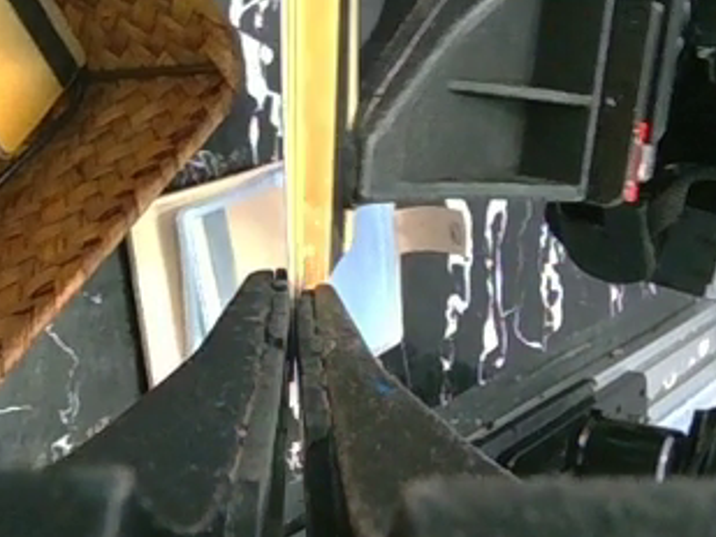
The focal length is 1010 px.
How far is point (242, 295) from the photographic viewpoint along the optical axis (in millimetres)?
134

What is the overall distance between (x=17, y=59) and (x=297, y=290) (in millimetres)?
194

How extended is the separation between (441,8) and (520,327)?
0.414 meters

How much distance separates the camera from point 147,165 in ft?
0.903

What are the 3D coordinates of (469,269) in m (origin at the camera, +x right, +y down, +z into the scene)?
(0.059, 0.000, 0.549)

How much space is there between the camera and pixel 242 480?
3.03 inches

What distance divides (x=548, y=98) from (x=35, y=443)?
0.210m

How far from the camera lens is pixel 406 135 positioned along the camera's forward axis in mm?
194

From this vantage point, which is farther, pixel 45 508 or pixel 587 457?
pixel 587 457

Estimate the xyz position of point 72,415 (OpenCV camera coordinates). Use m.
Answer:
(-0.099, 0.050, 0.346)

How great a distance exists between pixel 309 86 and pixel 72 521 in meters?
0.132

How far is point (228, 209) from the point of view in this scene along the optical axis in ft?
1.265

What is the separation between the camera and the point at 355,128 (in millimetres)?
186

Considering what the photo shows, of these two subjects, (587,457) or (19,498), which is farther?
(587,457)

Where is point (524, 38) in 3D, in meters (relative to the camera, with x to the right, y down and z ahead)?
(0.039, -0.054, 0.232)

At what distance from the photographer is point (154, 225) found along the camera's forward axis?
1.183ft

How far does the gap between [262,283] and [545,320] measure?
505mm

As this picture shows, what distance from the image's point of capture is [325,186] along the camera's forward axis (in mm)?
172

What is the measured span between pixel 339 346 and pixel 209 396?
0.021 m

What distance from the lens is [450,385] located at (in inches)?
21.32
